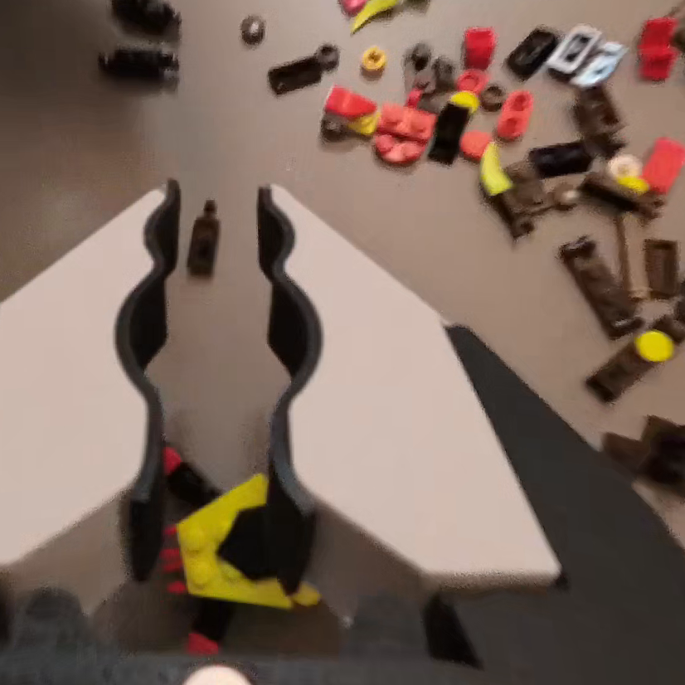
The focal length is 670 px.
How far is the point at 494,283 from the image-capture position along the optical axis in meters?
0.205

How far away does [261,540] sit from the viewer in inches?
6.71

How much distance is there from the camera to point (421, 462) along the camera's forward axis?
0.079 m

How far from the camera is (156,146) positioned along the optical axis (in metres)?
0.204

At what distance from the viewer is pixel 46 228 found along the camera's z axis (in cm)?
19.8

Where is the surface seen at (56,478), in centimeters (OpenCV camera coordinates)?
(-3.1, 1.4, 7.0)

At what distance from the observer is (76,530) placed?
2.60 inches

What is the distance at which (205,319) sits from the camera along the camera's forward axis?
7.79 inches

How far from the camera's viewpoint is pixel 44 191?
0.654 ft

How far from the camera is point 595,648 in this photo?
67mm
